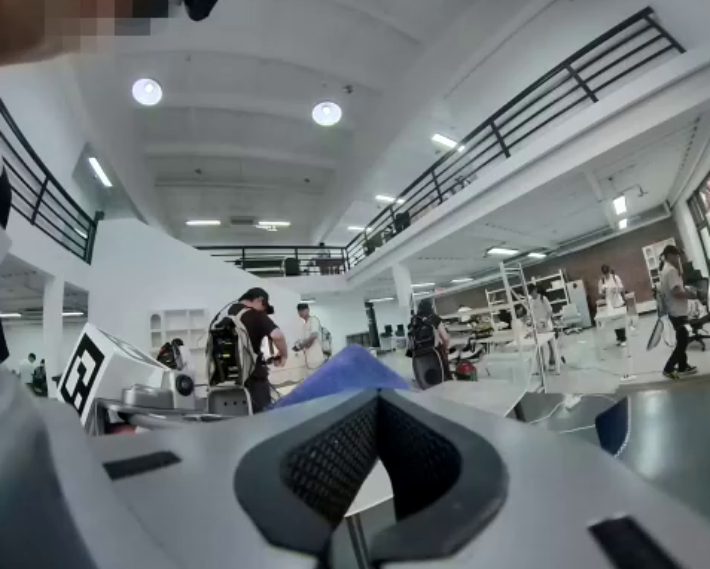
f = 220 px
Which one is more in the foreground, pixel <468, 334> or pixel <204, 180>?
Options: pixel <468, 334> | pixel <204, 180>
pixel <468, 334>
300 centimetres: is pixel <215, 142> farther than that from the camera?
Options: No | Yes
Yes
At what distance from the camera does pixel <258, 365> appear?
Options: 444 centimetres | 307 centimetres | 212 centimetres | 147 centimetres
147 centimetres
